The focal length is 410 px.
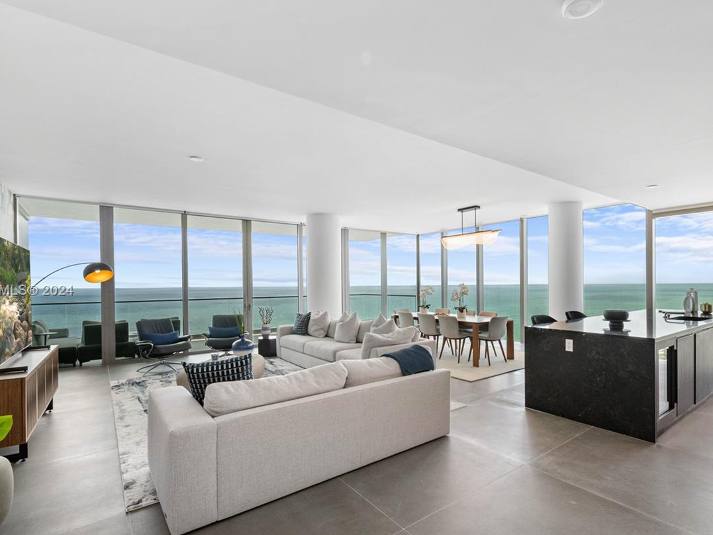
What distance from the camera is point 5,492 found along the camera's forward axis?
228 cm

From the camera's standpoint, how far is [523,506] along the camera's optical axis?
7.27 feet

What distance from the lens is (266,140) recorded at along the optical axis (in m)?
4.04

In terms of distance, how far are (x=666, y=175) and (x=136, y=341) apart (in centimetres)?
805

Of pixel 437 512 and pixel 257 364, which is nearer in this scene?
pixel 437 512

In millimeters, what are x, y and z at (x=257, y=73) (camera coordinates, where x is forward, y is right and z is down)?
(2370, -525, -1054)

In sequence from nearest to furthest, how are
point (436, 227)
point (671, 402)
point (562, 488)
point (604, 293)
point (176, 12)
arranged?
point (176, 12)
point (562, 488)
point (671, 402)
point (604, 293)
point (436, 227)

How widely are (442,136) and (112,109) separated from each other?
101 inches

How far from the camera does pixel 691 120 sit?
9.17 ft

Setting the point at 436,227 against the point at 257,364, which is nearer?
the point at 257,364

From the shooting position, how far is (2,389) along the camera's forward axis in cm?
310

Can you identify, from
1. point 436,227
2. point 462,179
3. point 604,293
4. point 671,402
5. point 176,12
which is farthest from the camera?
point 436,227

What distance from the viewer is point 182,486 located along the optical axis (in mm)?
2154

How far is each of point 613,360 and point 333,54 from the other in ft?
10.5

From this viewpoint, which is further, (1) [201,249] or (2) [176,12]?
(1) [201,249]

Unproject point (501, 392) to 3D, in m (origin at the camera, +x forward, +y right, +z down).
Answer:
(4.56, 1.71, 1.46)

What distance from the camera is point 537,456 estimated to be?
2857mm

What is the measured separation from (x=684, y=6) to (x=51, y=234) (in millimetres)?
8556

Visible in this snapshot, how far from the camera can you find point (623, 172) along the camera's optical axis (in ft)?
13.6

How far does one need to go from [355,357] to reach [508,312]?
5.43 meters

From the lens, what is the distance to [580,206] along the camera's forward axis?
674 cm

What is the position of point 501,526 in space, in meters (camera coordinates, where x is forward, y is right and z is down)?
(2.05, 0.78, 1.39)

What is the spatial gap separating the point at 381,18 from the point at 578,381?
3.35 metres
